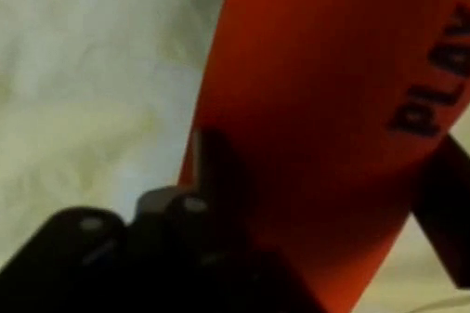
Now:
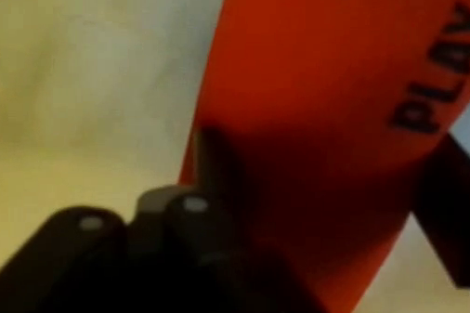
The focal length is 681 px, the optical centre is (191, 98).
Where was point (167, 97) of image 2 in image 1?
[90, 62]
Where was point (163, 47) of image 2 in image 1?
[83, 34]
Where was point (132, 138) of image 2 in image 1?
[73, 89]
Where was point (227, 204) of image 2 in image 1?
on the gripper
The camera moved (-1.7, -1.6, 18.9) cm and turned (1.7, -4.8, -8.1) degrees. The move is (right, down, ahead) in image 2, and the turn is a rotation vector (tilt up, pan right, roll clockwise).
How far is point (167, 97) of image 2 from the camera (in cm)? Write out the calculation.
Same point in image 1: (90, 62)
Lens distortion: small
With the camera's turn undone = (90, 62) rotated by (-1.7, 4.8, 8.1) degrees = (152, 73)
Parallax in y = 73 − 97 = -24 px
Pixels from centre = 73 − 98 = -25 px
Depth = (focal length × move down − pixels from centre × move ahead) ÷ parallax = (681 × (-1.6) − (-25) × 18.9) ÷ (-24) = (-1089.6 − (-472.5)) ÷ (-24) = -617.1 ÷ (-24) = 25.7 cm
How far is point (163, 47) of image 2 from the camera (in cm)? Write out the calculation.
Same point in image 1: (83, 34)
Lens distortion: small
With the camera's turn undone = (83, 34) rotated by (-1.7, 4.8, 8.1) degrees = (149, 44)
Parallax in x = 149 − 163 = -14 px
Pixels from centre = 149 − 191 = -42 px
Depth = (focal length × move right − pixels from centre × move ahead) ÷ parallax = (681 × (-1.7) − (-42) × 18.9) ÷ (-14) = (-1157.7 − (-793.8)) ÷ (-14) = -363.9 ÷ (-14) = 26.0 cm
